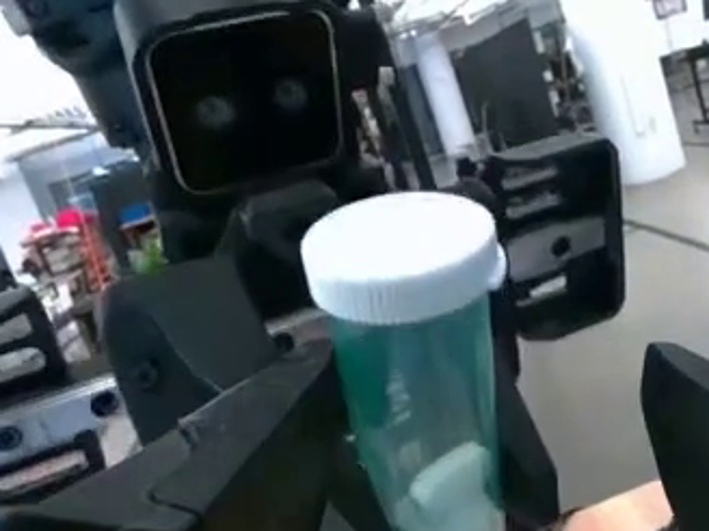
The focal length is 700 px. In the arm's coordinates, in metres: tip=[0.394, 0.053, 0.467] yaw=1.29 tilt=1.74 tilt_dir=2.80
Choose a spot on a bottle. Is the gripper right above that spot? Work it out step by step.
Bottle: pixel (420, 424)
Spot straight below the gripper: (506, 376)
Offset right in the image ≈ -0.015 m
Offset up in the image ≈ 0.001 m
Image right, in the arm's axes = (cos(yaw), sin(yaw)) = (cos(1.29), sin(1.29)) = (0.277, 0.961)
Image up, in the arm's axes = (-sin(yaw), cos(yaw)) = (-0.961, 0.277)
Move = offset right × image right + offset up × image up = -0.015 × (0.277, 0.961) + 0.001 × (-0.961, 0.277) = (-0.005, -0.014) m
Target = tip + move = (0.394, 0.053) + (-0.005, -0.014) = (0.389, 0.039) m
Distance to move = √((-0.005)² + (-0.014)²) = 0.015 m
Lined up (within 0.02 m)? 0.015 < 0.02, so yes
